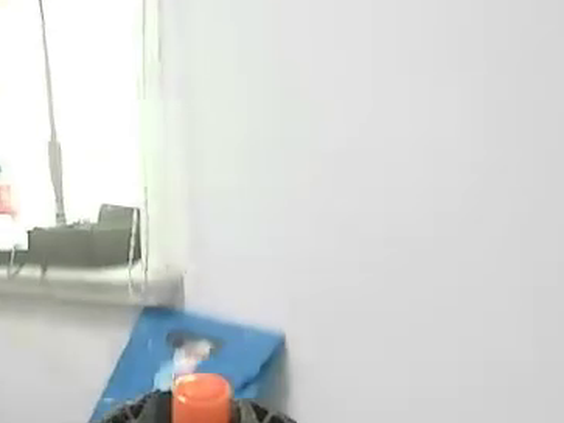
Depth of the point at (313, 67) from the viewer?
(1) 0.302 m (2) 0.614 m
2
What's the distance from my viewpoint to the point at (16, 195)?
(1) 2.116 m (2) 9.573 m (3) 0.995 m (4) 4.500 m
3
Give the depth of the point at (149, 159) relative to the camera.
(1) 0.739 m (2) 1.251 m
1
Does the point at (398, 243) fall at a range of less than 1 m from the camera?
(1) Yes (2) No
1
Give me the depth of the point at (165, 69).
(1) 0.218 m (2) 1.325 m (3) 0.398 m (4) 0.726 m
4
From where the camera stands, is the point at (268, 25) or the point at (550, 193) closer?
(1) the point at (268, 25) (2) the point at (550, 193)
2
